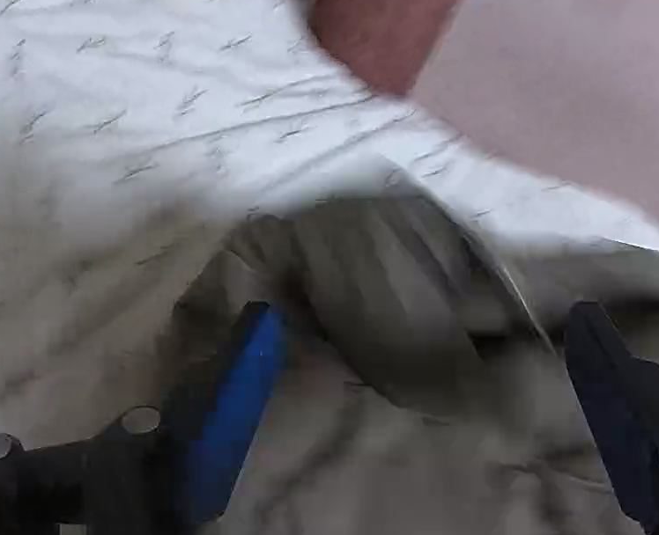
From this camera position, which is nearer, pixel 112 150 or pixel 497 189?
pixel 112 150

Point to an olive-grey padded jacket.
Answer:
(428,531)

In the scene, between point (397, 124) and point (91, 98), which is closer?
point (91, 98)

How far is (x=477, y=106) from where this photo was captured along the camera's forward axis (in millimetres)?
397

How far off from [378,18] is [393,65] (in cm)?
3.9

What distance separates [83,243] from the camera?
281 millimetres

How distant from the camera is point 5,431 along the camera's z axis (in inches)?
9.03

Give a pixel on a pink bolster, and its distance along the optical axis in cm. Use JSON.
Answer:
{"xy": [604, 91], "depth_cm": 36.8}

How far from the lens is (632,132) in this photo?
0.38m

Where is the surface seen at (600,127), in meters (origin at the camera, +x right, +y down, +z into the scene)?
(0.217, -0.109, 0.386)

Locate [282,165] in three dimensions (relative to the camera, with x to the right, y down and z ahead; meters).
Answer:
(-0.031, -0.064, 0.342)

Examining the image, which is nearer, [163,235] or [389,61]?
[163,235]

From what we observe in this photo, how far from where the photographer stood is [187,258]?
302mm

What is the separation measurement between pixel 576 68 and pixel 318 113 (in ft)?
0.66

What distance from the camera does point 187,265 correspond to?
11.86 inches

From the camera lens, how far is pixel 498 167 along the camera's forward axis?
0.42 metres

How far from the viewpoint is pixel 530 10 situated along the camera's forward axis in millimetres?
342

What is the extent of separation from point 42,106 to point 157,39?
94 millimetres

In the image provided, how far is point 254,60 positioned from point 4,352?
26.0 cm
